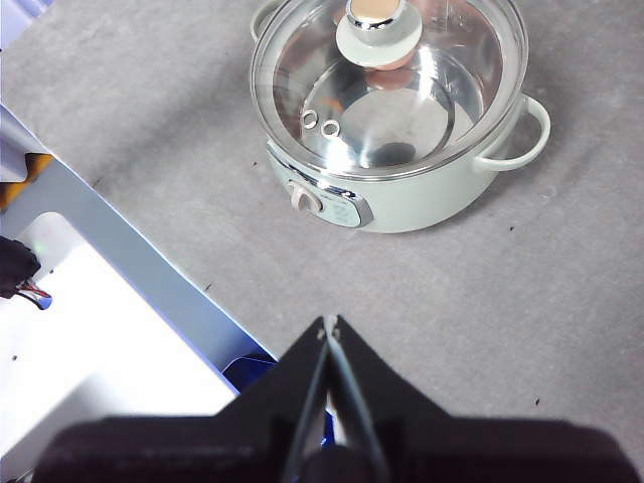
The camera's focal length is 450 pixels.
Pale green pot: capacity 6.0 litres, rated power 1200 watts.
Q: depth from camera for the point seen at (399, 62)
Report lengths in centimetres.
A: 36.5 cm
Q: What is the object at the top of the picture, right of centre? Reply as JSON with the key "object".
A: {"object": "electric cooking pot with a glass lid"}
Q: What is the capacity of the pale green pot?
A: The pale green pot has a capacity of 6.0 litres.
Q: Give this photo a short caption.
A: Electric cooking pot on a grey surface
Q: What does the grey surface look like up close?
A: It is mottled grey with small dark specks scattered over it.
